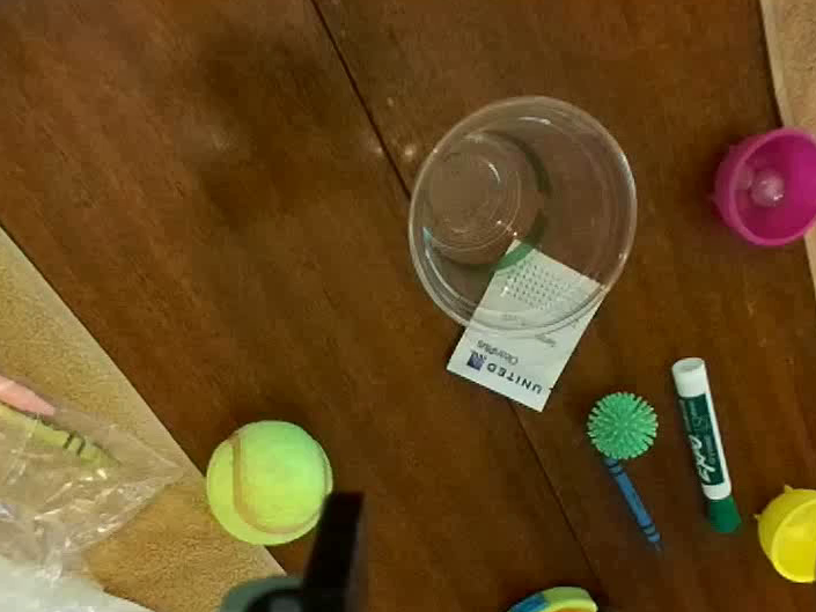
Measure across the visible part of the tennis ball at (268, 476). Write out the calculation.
Real size ≈ 6.3 cm
Edge pixels: (241, 540), (292, 424)
Apparent size = √((292 - 241)² + (540 - 424)²) = 127 px
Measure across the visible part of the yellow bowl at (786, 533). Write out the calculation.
Real size ≈ 5.8 cm
Edge pixels: (782, 577), (795, 488)
Apparent size = √((795 - 782)² + (577 - 488)²) = 90 px
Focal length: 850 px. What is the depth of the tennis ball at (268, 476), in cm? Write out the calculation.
Depth = focal length · real size / apparent size = 850 · 6.3 / 127 = 42.2 cm
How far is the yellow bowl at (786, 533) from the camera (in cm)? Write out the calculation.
Depth = focal length · real size / apparent size = 850 · 5.8 / 90 = 54.8 cm
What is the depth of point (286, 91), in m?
0.406
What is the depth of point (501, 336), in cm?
47.0
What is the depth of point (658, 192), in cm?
46.2
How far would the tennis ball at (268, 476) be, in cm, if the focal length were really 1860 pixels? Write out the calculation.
Depth = focal length · real size / apparent size = 1860 · 6.3 / 127 = 92.3 cm
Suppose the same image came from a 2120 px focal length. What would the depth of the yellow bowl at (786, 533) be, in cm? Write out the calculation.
Depth = focal length · real size / apparent size = 2120 · 5.8 / 90 = 136.6 cm
